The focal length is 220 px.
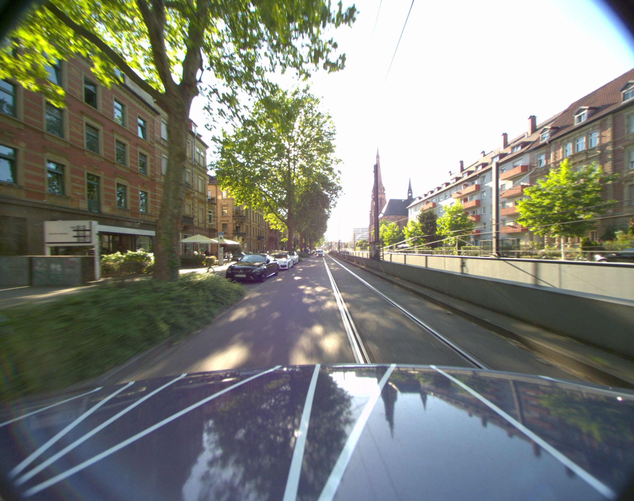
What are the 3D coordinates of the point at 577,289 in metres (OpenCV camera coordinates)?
(11.61, 1.64, 9.98)

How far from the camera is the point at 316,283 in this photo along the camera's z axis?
10749 mm

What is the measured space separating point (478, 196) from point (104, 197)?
2120 inches

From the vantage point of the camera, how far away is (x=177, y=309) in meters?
4.67

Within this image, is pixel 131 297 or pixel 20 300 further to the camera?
pixel 20 300

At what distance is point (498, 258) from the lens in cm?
1444

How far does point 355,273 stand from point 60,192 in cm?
1981

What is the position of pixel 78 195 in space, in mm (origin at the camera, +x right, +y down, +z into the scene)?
(-16084, -3854, 14936)

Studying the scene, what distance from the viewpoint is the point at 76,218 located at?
14.7 m

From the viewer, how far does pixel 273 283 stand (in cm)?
1128

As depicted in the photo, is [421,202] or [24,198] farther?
[421,202]

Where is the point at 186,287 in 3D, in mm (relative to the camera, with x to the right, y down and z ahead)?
(-3332, 883, 5652)

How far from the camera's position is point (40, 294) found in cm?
831

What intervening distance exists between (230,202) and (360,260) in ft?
115

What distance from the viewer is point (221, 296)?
6314mm

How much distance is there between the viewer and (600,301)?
9160 mm

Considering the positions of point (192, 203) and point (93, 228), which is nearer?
point (93, 228)

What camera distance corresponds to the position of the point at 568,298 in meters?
10.3

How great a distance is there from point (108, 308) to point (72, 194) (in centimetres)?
1729

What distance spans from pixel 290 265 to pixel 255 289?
9.83m

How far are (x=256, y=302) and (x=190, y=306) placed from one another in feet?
8.29

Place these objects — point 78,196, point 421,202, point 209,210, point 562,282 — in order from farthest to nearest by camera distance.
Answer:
1. point 421,202
2. point 209,210
3. point 78,196
4. point 562,282

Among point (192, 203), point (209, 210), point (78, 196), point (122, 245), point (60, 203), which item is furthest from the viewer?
point (209, 210)
